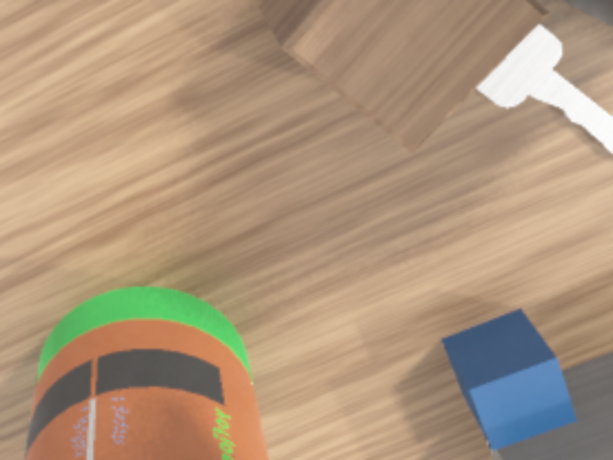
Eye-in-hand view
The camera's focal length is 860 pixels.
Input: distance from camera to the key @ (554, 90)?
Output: About 210 millimetres.
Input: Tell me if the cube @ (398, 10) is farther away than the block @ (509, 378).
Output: No.
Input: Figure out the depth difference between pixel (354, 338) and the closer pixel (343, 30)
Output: About 77 millimetres.
